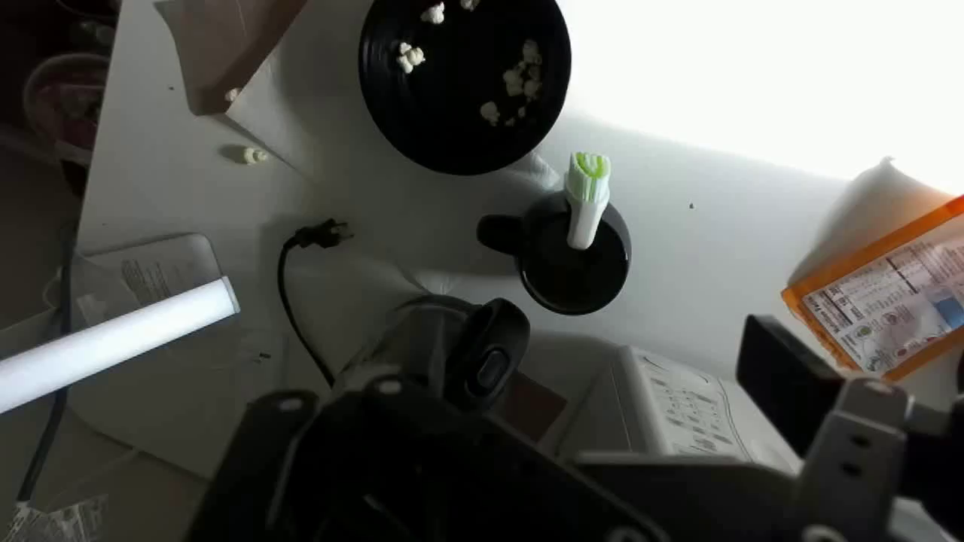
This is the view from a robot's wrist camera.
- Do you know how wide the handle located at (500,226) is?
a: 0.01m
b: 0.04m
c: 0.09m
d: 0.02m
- b
